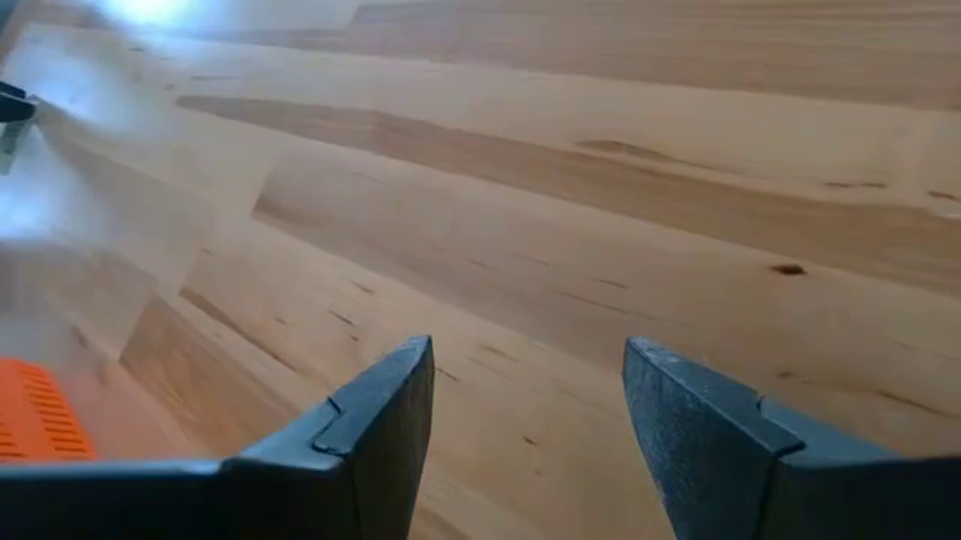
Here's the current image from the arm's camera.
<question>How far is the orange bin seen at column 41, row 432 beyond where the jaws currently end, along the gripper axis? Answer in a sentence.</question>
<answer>Looking down the gripper's axis, the fingertips are behind the orange bin by 7.2cm.</answer>
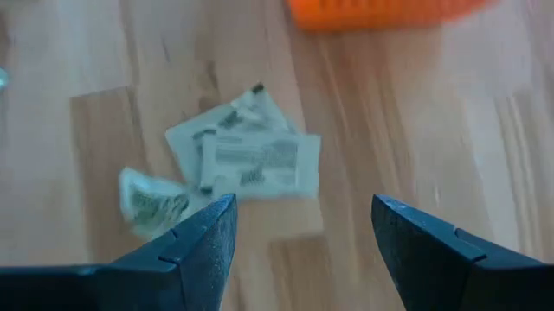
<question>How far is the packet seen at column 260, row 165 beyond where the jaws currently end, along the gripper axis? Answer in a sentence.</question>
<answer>Looking down the gripper's axis, the fingertips are behind the packet seen at column 260, row 165 by 4.7cm.</answer>
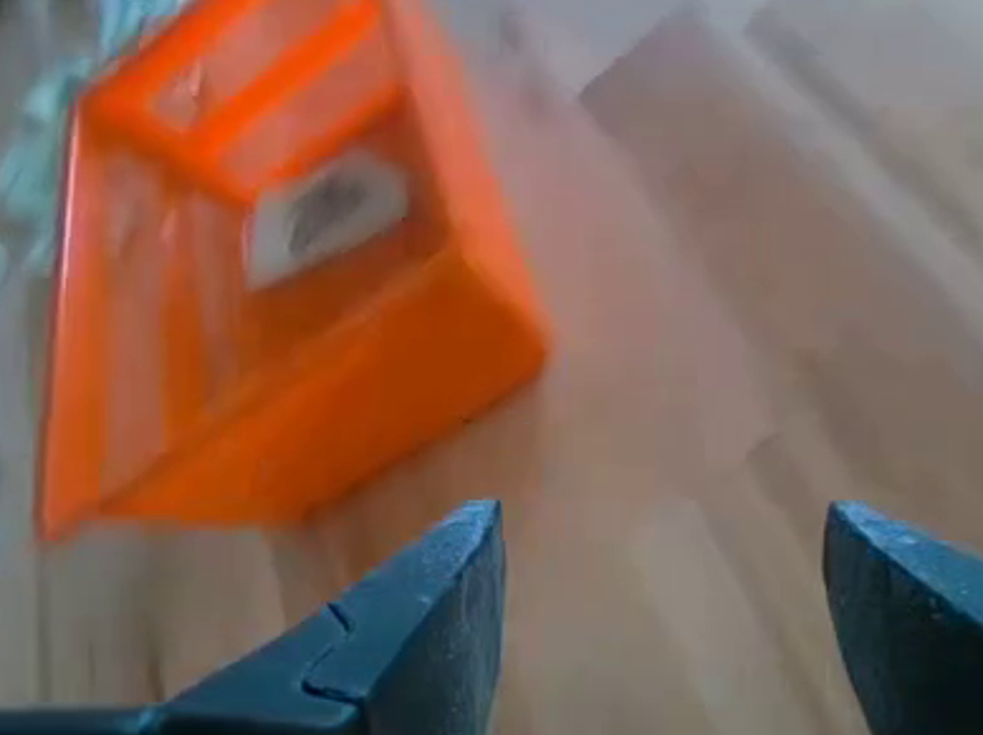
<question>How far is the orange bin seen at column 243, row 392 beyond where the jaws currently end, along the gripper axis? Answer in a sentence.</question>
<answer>Looking down the gripper's axis, the fingertips are behind the orange bin by 4.9cm.</answer>
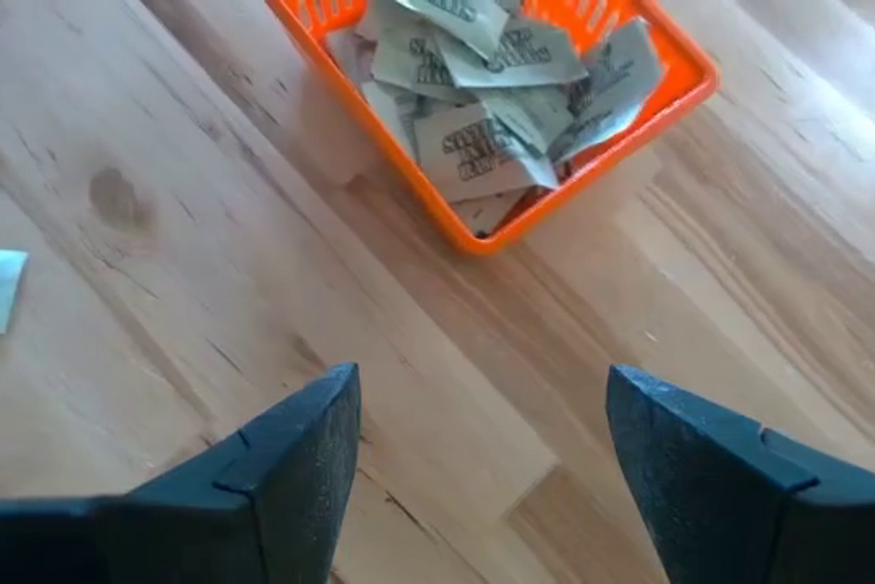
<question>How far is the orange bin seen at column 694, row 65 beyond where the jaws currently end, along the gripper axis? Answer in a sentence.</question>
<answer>Looking down the gripper's axis, the fingertips are behind the orange bin by 10.8cm.</answer>
